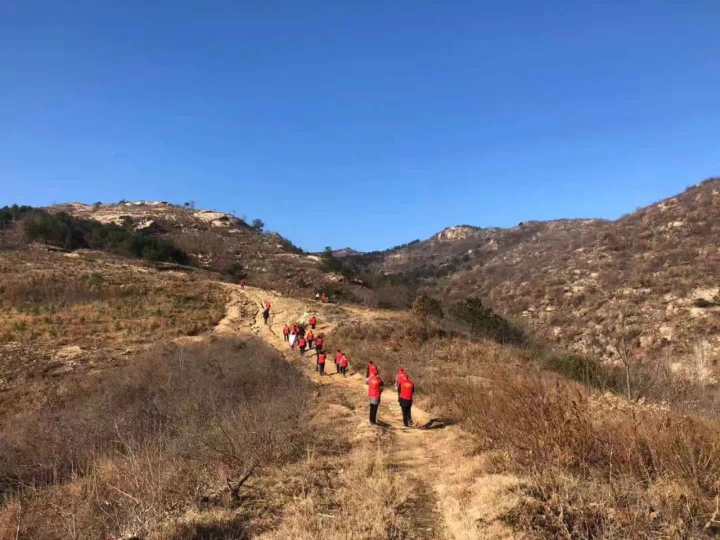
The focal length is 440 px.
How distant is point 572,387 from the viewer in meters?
8.64

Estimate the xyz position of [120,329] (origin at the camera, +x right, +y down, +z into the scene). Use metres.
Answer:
(-15.55, 3.87, 28.78)

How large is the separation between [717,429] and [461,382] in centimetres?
834

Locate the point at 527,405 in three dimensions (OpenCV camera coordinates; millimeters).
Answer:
(2404, 1943, 6383)

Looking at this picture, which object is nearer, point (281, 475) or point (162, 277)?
point (281, 475)

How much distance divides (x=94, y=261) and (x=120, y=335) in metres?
29.2

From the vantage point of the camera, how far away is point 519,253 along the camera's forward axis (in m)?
77.6

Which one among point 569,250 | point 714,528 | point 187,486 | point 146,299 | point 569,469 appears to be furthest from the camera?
point 569,250

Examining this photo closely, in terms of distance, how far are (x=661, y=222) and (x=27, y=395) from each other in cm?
5714

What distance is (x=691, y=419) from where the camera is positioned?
5.73 meters

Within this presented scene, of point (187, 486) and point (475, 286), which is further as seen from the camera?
point (475, 286)

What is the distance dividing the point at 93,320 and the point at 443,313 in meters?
26.2

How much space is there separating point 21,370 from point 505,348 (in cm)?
2362

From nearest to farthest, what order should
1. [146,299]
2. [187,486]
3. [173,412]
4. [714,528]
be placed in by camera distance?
[714,528], [187,486], [173,412], [146,299]

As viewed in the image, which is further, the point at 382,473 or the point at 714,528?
the point at 382,473

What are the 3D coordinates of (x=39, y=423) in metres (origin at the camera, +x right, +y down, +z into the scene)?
(-8.59, 4.10, 11.90)

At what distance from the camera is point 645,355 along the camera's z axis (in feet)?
89.8

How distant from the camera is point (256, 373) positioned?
16547 mm

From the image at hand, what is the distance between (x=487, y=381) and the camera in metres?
11.4

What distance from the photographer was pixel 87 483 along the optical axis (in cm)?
725

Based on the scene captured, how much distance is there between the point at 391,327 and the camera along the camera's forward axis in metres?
28.7

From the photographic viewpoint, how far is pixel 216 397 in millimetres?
13008

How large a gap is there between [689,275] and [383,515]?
39287 mm
